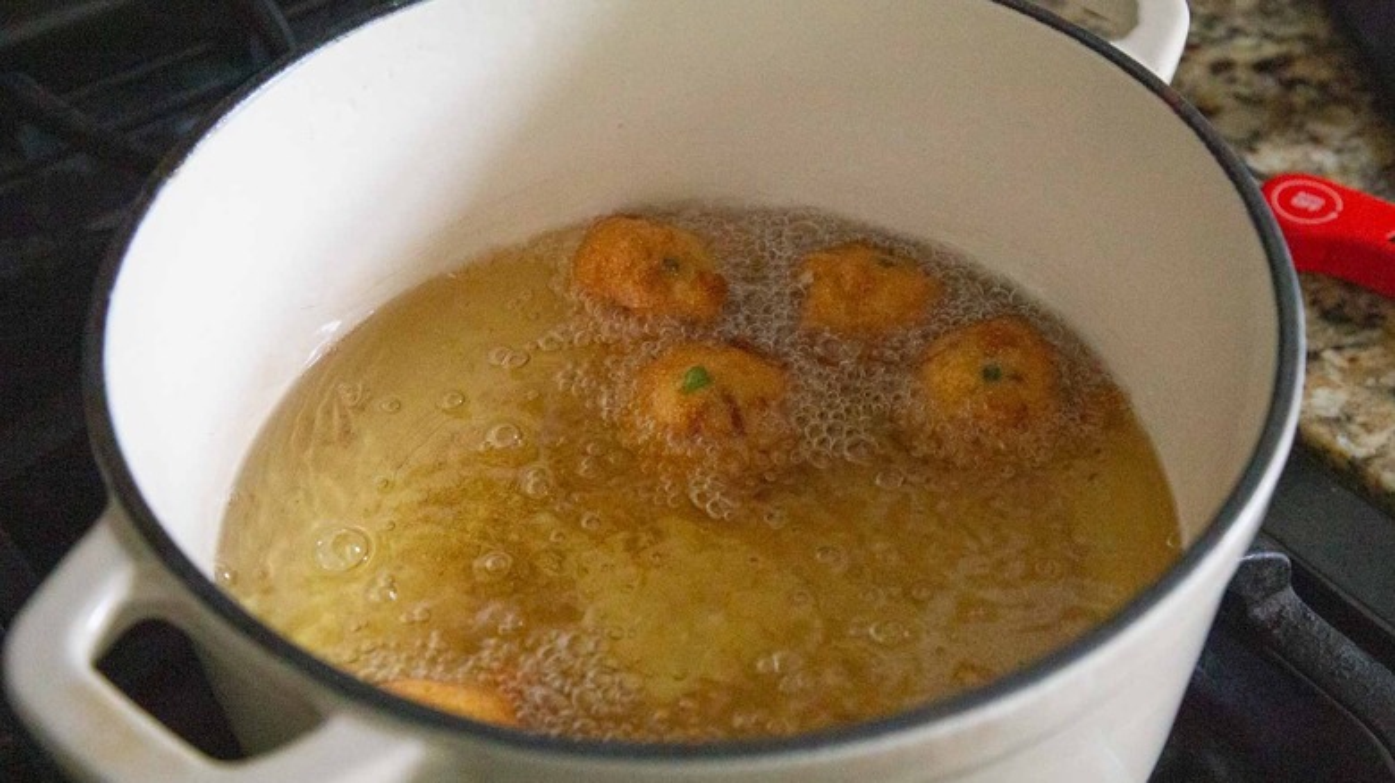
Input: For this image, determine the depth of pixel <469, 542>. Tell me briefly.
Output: 480 mm or so.
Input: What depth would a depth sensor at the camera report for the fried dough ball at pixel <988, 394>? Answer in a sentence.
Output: The fried dough ball at pixel <988, 394> sits about 492 mm away.
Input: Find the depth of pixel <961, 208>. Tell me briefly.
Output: Estimated at 548 mm.
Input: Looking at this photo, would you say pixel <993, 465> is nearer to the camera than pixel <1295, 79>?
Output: Yes
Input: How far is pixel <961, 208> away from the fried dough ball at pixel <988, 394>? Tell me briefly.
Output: roughly 74 mm
